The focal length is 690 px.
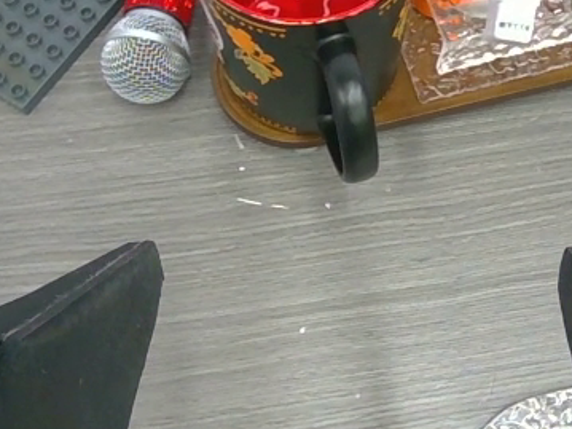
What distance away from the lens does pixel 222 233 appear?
0.401m

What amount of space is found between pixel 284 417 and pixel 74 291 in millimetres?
270

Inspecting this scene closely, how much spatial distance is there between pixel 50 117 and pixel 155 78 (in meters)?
0.080

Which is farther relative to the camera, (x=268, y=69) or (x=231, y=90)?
(x=231, y=90)

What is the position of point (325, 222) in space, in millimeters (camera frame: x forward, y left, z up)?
(399, -24, -4)

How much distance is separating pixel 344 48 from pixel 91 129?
199mm

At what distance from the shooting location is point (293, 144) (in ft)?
1.265

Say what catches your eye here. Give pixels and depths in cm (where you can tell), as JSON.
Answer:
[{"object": "wooden tray", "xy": [459, 96], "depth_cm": 38.9}, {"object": "glass holder", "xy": [553, 29]}]

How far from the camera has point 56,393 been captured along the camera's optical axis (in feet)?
0.349

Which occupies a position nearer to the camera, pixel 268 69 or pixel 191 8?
pixel 268 69

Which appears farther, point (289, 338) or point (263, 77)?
point (289, 338)

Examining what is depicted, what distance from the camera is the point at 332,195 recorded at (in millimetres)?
403

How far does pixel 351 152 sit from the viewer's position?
0.955ft

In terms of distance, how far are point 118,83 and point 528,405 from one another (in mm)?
285

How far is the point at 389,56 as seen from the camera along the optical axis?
0.339 meters

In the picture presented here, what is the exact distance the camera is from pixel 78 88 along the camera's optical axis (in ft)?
1.433

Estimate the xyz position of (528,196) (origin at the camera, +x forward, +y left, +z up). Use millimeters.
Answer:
(394, -144, 10)

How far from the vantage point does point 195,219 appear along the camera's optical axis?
40.5cm
